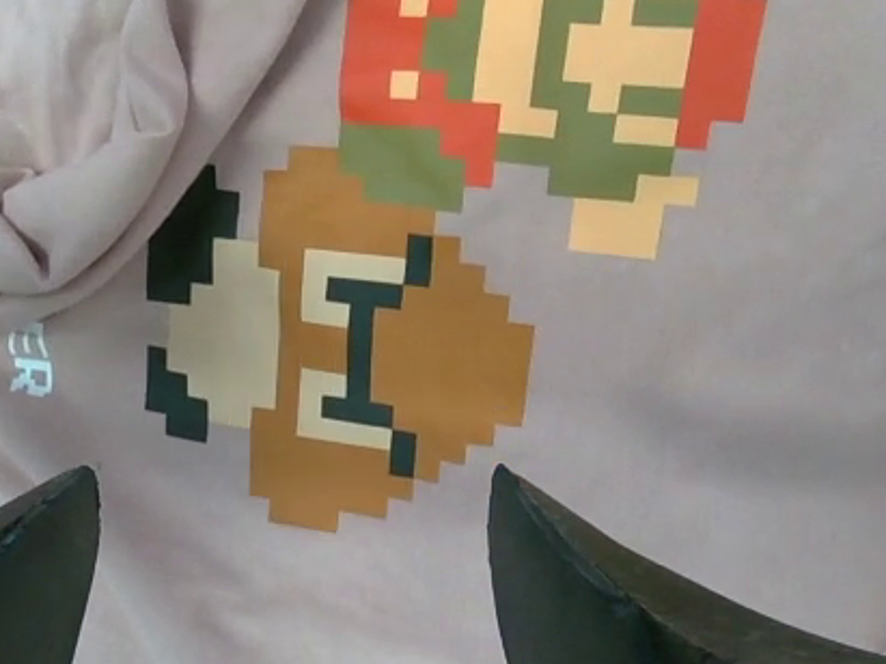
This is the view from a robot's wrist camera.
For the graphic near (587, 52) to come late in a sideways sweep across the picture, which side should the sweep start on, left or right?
Left

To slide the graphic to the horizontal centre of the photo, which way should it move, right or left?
Left

